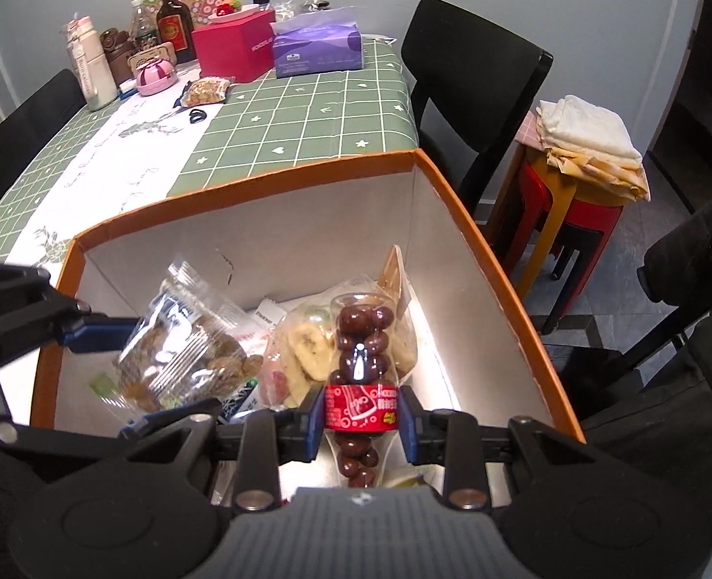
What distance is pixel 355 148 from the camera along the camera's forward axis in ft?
1.28

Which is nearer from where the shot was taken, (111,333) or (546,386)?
(546,386)

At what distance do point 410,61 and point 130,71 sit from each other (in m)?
0.69

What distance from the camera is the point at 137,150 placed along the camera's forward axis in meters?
0.45

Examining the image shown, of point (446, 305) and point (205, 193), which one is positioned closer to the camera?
point (205, 193)

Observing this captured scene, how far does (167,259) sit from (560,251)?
3.984 feet

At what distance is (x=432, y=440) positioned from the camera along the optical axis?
0.10m

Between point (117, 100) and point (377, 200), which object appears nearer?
point (377, 200)

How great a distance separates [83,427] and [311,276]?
0.576 feet

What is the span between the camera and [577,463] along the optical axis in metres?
0.06

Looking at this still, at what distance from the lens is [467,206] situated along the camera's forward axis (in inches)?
21.00

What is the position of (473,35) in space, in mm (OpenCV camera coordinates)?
(171, -383, 426)

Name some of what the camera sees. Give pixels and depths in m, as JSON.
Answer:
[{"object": "red box", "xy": [233, 49], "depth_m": 0.499}, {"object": "black chair", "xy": [470, 93], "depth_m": 0.441}, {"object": "table", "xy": [291, 122], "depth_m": 0.439}, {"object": "orange-rimmed box", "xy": [252, 185], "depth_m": 0.182}, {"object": "purple tissue pack", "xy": [320, 47], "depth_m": 0.505}]

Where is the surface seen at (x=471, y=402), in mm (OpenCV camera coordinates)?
(67, 65, 196)

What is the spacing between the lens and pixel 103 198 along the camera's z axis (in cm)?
38.2

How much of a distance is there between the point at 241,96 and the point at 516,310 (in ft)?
1.84

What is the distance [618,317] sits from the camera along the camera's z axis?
1.06 meters

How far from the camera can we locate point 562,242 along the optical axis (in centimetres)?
77.0
